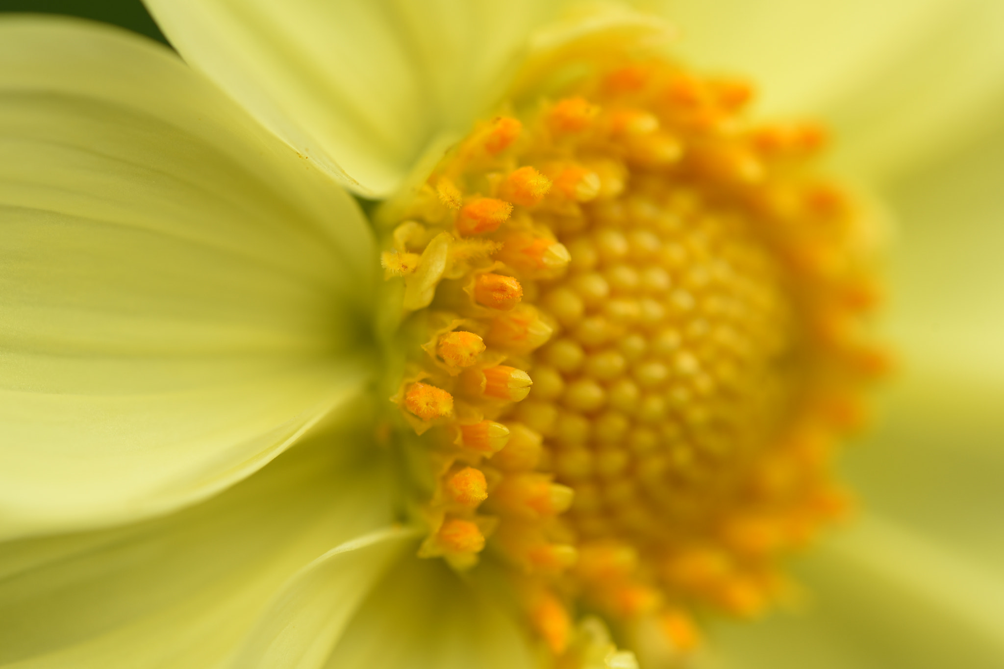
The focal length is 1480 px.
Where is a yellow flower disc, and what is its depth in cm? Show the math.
Position in the image: (632, 349)
Edges: (628, 622), (640, 64)
Size in pixels = √((640 - 628)² + (622 - 64)²) = 558 px
Actual size ≈ 2.0 cm
Depth = focal length × actual size / size in pixels = 1480 × 2.0 / 558 = 5.3 cm
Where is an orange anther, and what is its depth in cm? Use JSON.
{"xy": [531, 495], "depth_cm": 4.9}
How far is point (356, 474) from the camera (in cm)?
4.9
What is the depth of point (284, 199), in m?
0.05
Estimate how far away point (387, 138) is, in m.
0.05
